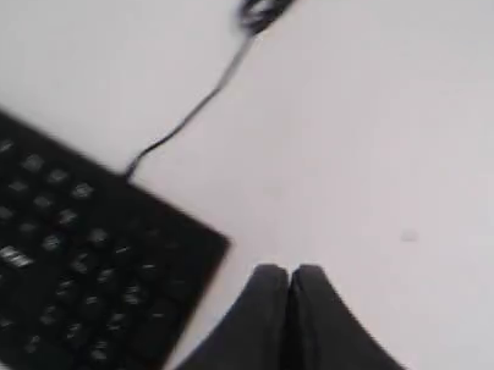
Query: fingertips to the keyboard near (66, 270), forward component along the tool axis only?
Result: 22.2cm
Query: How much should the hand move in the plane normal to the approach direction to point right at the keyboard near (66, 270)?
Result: 12.9cm to the left; 10.9cm down
